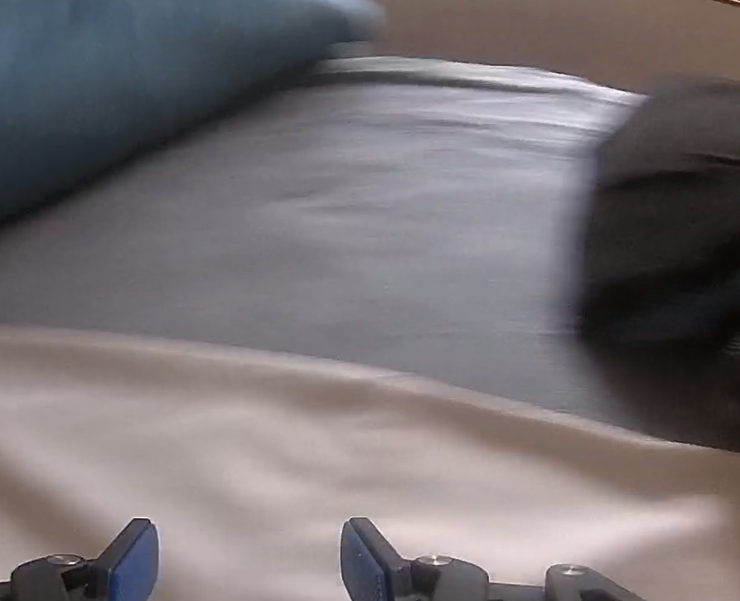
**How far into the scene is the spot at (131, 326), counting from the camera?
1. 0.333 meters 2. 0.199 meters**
1

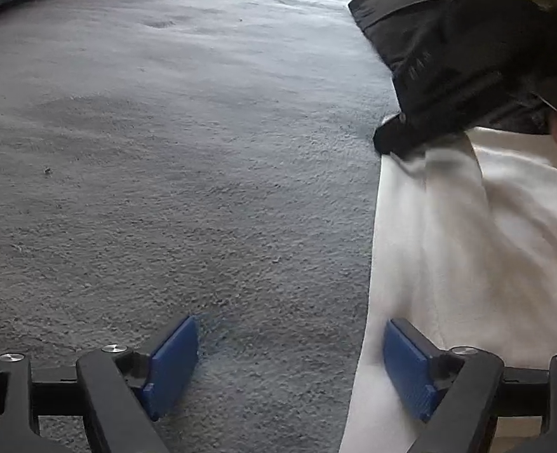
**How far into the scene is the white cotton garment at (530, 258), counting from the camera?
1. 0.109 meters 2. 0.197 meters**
2

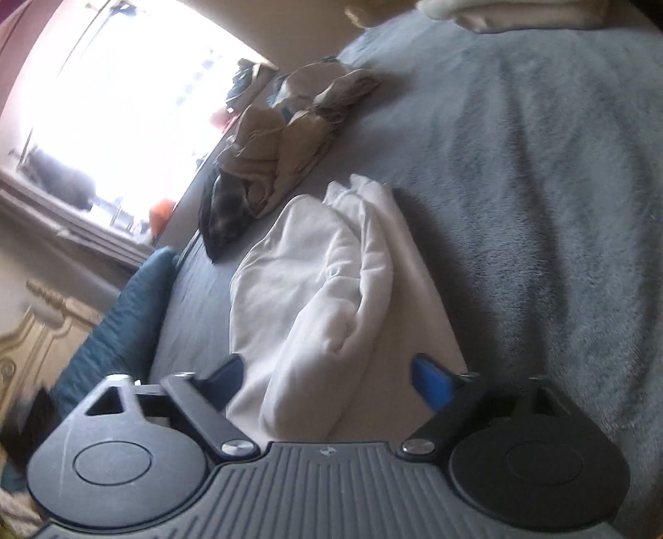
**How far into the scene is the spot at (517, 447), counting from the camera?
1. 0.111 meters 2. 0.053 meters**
2

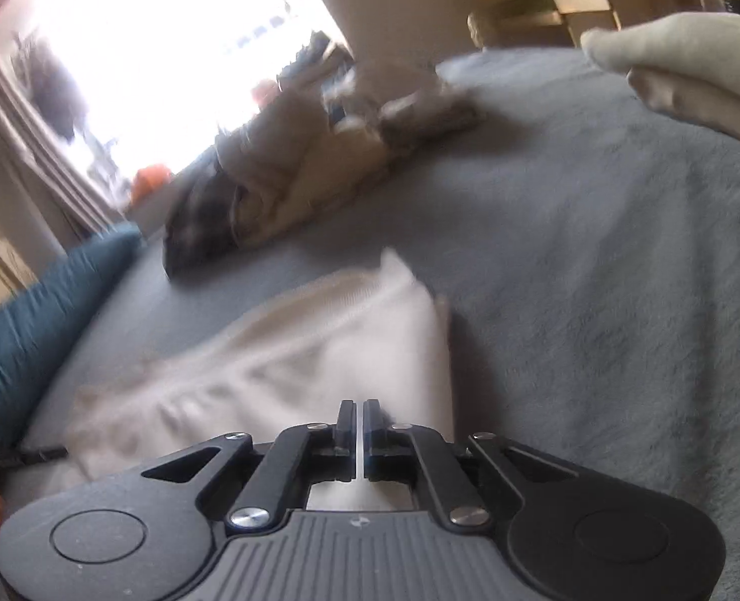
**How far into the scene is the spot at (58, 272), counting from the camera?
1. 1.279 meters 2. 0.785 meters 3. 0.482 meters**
2

